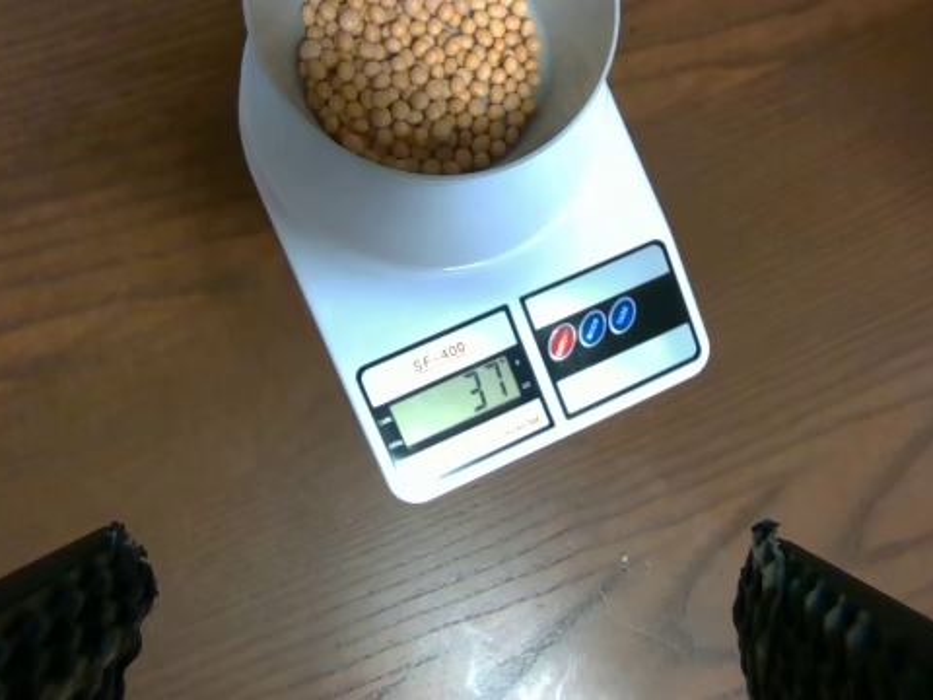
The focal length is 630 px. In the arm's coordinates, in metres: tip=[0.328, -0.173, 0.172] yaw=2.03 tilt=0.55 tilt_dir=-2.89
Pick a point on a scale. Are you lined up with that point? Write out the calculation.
Scale: pixel (496, 290)
Spot straight below the gripper: (392, 466)
Gap right in the image ≈ 0.041 m
Gap up in the image ≈ 0.071 m
Image right, in the arm's axes = (cos(yaw), sin(yaw)) = (cos(2.03), sin(2.03)) = (-0.443, 0.896)
Image up, in the arm's axes = (-sin(yaw), cos(yaw)) = (-0.896, -0.443)
Move = gap right · image right + gap up · image up = 0.041 · (-0.443, 0.896) + 0.071 · (-0.896, -0.443) = (-0.082, 0.005) m
Goal = tip + move = (0.328, -0.173) + (-0.082, 0.005) = (0.246, -0.168) m
Length of the move = √((-0.082)² + 0.005²) = 0.082 m
Lined up (within 0.02 m)? 0.082 ≥ 0.02, so no
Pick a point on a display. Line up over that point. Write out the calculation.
Display: pixel (479, 389)
Spot straight below the gripper: (392, 466)
Gap right in the image ≈ 0.034 m
Gap up in the image ≈ 0.031 m
Image right, in the arm's axes = (cos(yaw), sin(yaw)) = (cos(2.03), sin(2.03)) = (-0.443, 0.896)
Image up, in the arm's axes = (-sin(yaw), cos(yaw)) = (-0.896, -0.443)
Move = gap right · image right + gap up · image up = 0.034 · (-0.443, 0.896) + 0.031 · (-0.896, -0.443) = (-0.043, 0.017) m
Goal = tip + move = (0.328, -0.173) + (-0.043, 0.017) = (0.285, -0.156) m
Length of the move = √((-0.043)² + 0.017²) = 0.046 m
Lined up before the move (within 0.02 m)? 0.046 ≥ 0.02, so no
